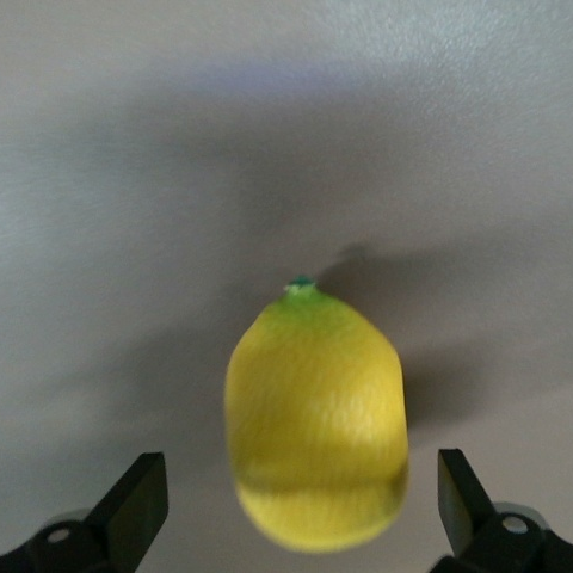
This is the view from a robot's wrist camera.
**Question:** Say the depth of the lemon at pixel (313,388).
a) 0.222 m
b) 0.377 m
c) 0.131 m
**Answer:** c

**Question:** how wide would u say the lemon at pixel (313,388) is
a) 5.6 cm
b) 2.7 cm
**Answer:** a

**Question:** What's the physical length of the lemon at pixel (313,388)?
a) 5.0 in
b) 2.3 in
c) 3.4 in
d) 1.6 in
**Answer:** c

